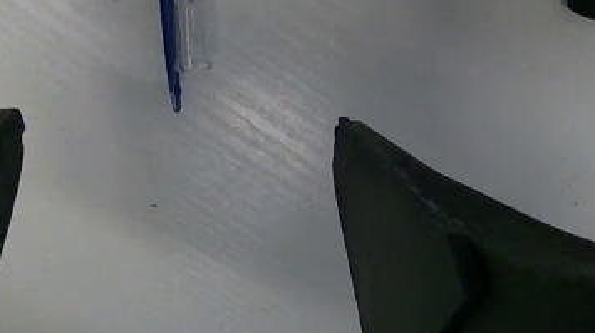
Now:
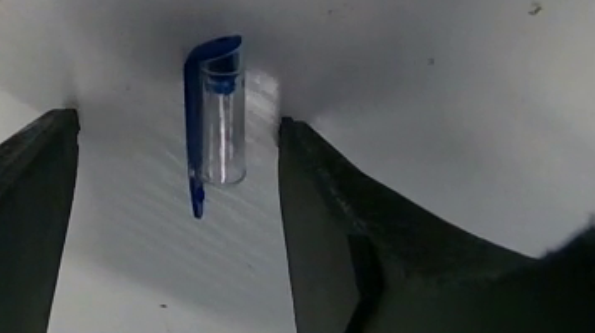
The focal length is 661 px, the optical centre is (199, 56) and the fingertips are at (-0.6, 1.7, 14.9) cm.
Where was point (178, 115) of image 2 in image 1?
[156, 21]
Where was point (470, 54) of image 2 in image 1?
out of view
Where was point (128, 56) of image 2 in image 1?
out of view
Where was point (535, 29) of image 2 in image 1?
out of view
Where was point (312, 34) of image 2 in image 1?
out of view
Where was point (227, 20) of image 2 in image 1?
out of view
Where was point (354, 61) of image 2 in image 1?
out of view
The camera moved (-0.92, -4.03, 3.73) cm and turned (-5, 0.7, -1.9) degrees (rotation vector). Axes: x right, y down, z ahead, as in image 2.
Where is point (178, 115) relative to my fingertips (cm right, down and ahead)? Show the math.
Match in image 1: (156, 21)
Lens distortion: small
With the camera's turn undone = (156, 21) rotated by (5, -0.7, 1.9) degrees = (150, -39)
Disparity in y = -39 − 115 = -154 px
Pixels from centre = -39 − 56 = -95 px
Depth = (focal length × move down − pixels from centre × move ahead) / disparity = (661 × (-4.03) − (-95) × 3.73) / (-154) = (-2663.83 − (-354.35)) / (-154) = -2309.48 / (-154) = 15.0 cm
Right of the camera = (x − centre x) × depth / focal length = (178 − 199) × 15.0 / 661 = -0.5 cm
Down from the camera = (y − centre y) × depth / focal length = (115 − 56) × 15.0 / 661 = 1.3 cm
From the fingertips = (right, down, depth) − fingertips = (-0.5, 1.3, 15.0) − (-0.6, 1.7, 14.9) = (0.1, -0.4, 0.1) cm
Would the fingertips close on that exact spot? yes
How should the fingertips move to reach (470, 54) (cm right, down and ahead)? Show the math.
Match in image 1: out of view, so can't triangulate
Estimated depth ≈ 13.8 cm
Right of the camera = (x − centre x) × depth / focal length = (470 − 199) × 13.8 / 661 = 5.7 cm
Down from the camera = (y − centre y) × depth / focal length = (54 − 56) × 13.8 / 661 = 0.0 cm
From the fingertips = (right, down, depth) − fingertips = (5.7, 0.0, 13.8) − (-0.6, 1.7, 14.9) = (6.3, -1.7, -1.1) cm
Would the fingertips close on that exact spot? no
